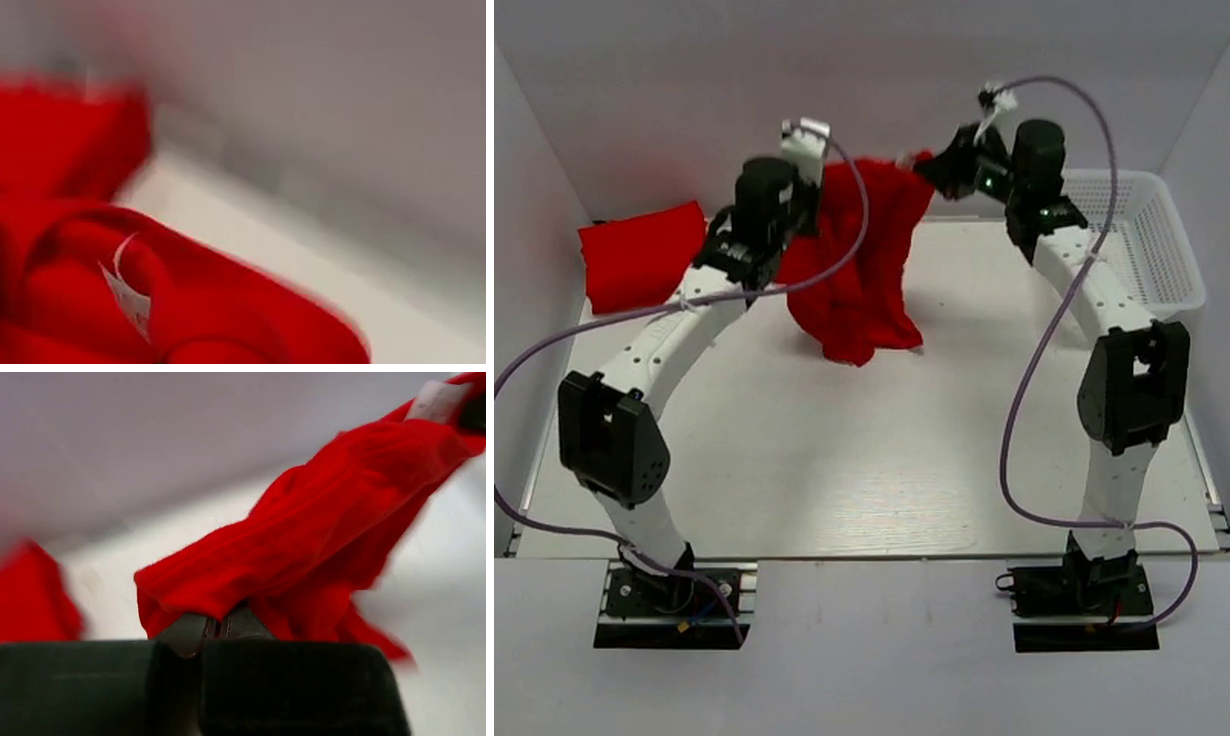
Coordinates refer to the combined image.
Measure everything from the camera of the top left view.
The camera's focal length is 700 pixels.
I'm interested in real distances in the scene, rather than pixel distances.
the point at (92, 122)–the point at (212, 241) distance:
15 cm
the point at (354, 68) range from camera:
45 cm
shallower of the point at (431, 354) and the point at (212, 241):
the point at (431, 354)
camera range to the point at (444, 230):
50 cm
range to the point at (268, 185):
59 cm
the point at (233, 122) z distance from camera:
64 cm
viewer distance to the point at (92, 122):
61 cm
